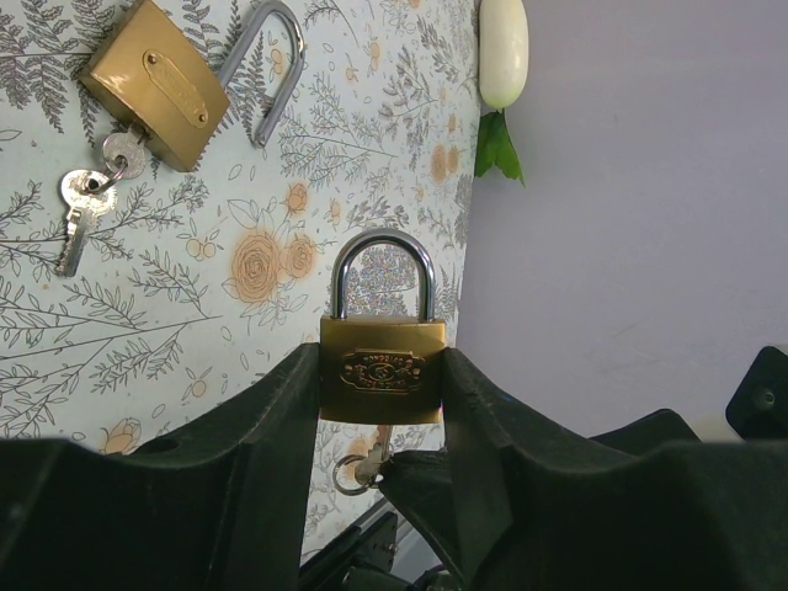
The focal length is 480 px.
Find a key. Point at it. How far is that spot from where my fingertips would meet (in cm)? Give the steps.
Where the fingertips would meet: pixel (380, 358), depth ≈ 14.9 cm
Key: pixel (121, 148), depth ≈ 19.9 cm
Forward = object depth − fingertip depth = 19.9 − 14.9 = 5.0 cm
Right of the fingertips ≈ -10.8 cm
Down from the fingertips ≈ -8.1 cm
Straight-line distance = √(forward² + right² + down²) = √(5.0² + (-10.8)² + (-8.1)²) = 14.4 cm
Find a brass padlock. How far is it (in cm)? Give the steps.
Position in the image: (378, 360)
Opposite edges: (382, 229), (382, 424)
Size in pixels = 424 − 229 = 195 px
True size ≈ 5.6 cm
Distance from the camera = focal length × true size ÷ size in pixels = 480 × 5.6 ÷ 195 = 13.8 cm
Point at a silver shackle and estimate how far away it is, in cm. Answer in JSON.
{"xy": [367, 239], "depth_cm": 14.2}
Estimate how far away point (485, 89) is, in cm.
56.3
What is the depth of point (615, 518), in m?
0.030
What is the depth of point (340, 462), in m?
0.074
